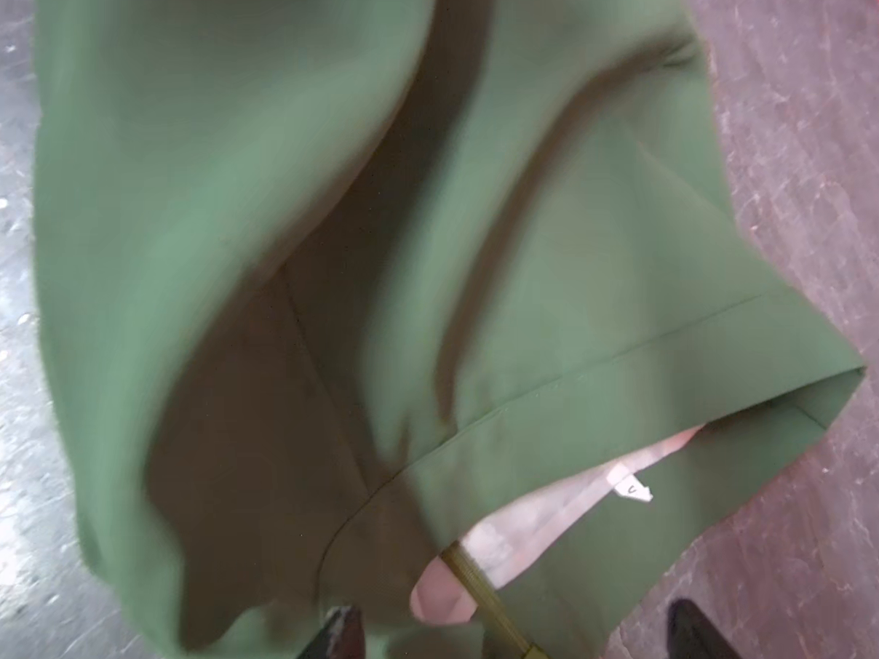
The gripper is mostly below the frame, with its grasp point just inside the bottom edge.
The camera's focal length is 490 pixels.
Euclidean distance, fingertips → the zip at pixel (x=491, y=604)? Measure in metres. Approximately 0.118 meters.
